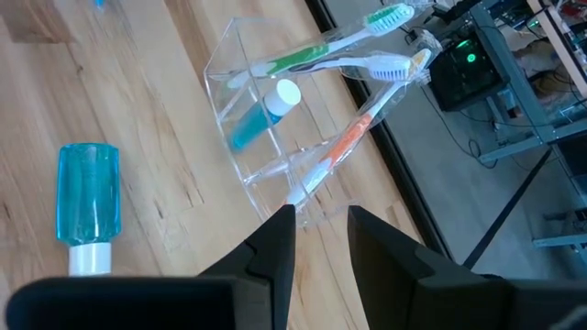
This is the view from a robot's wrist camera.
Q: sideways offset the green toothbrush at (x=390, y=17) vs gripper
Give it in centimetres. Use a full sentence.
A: The off-center distance of the green toothbrush at (x=390, y=17) from the gripper centerline is 5.7 centimetres to the right.
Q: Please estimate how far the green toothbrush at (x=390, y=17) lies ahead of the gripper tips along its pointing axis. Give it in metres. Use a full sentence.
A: Looking down the gripper's axis, the fingertips are behind the green toothbrush at (x=390, y=17) by 0.135 metres.
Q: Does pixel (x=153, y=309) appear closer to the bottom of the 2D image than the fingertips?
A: Yes.
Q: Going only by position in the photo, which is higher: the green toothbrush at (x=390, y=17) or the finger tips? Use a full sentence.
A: In the photo, the green toothbrush at (x=390, y=17) appears higher than the finger tips.
